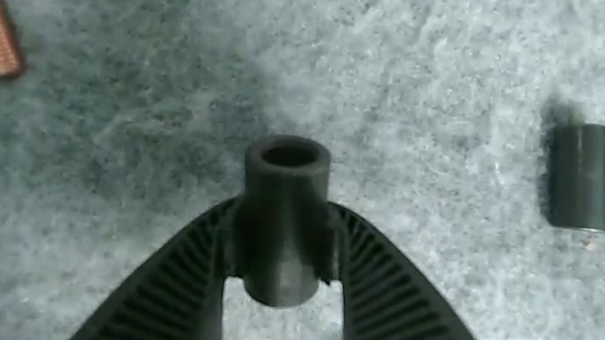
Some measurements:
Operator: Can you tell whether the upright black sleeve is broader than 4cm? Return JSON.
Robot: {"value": false}
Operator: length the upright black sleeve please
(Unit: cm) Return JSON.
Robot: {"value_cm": 3.8}
